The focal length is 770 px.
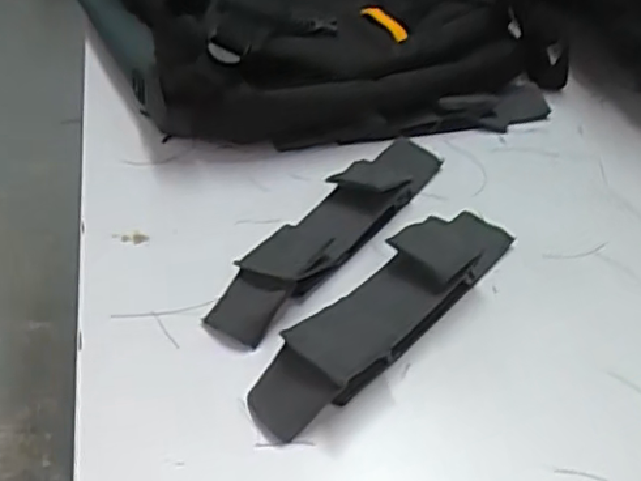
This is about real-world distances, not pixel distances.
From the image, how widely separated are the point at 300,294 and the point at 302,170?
13.6cm

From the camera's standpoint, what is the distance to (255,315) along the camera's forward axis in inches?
18.32

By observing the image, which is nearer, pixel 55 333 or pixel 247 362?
pixel 247 362

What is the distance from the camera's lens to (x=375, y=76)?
617 millimetres

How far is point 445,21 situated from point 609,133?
16.6 cm

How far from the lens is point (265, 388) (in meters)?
0.425

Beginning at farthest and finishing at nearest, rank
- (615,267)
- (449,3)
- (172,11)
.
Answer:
1. (449,3)
2. (172,11)
3. (615,267)

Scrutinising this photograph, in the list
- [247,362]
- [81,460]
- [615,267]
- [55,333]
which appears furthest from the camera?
[55,333]

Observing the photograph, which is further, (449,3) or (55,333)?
(55,333)

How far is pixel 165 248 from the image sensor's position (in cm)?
53.7

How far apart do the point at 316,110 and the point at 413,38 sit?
10.6 cm

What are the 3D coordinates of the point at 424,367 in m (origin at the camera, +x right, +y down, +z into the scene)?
(0.061, 0.074, 0.448)

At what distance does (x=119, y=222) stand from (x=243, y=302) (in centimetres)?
13.3

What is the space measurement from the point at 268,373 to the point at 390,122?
0.277 metres

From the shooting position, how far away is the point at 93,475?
1.275ft

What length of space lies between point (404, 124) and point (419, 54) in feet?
0.192

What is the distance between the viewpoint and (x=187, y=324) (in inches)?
18.63

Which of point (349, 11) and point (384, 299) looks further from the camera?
point (349, 11)

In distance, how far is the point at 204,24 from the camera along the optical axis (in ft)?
1.917

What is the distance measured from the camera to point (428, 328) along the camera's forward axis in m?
0.466

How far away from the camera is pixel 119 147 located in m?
0.624

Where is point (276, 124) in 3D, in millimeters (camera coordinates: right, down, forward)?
(-36, -94, 624)

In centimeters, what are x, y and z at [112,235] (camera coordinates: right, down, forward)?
(-14.6, -0.3, 54.2)
